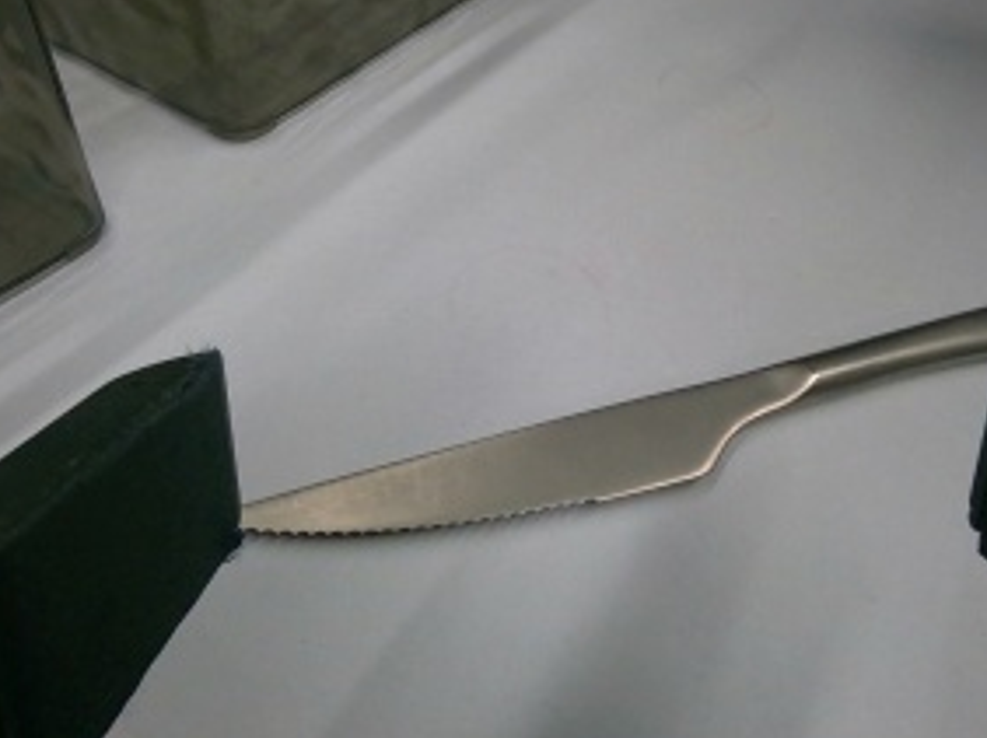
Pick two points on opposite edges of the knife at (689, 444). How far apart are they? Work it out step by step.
Real size ≈ 2.0 cm
Edges: (676, 394), (698, 478)
Size in pixels = sqrt((698 - 676)^2 + (478 - 394)^2) = 87 px
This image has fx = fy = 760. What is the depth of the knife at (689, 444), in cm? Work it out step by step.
Distance from the camera = focal length * real size / size in pixels = 760 * 2.0 / 87 = 17.5 cm
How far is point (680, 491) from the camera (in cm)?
16.2
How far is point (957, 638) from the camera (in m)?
0.150
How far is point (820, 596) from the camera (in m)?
0.152
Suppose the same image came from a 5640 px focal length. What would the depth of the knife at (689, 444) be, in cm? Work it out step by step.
Distance from the camera = focal length * real size / size in pixels = 5640 * 2.0 / 87 = 129.7 cm
